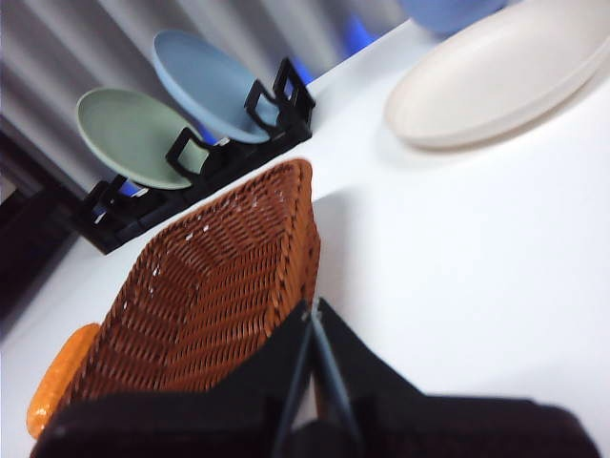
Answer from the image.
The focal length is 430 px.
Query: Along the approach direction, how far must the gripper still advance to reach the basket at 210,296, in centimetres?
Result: 24.4 centimetres
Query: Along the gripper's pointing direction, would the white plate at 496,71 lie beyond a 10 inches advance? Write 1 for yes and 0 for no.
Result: 1
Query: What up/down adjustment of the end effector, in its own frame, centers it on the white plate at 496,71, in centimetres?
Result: up: 6.2 centimetres
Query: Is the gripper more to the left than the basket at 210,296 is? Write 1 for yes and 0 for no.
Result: 0
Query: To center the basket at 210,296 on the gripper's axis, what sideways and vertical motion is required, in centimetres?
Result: left: 9.5 centimetres, down: 13.1 centimetres
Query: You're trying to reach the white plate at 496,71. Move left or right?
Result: right
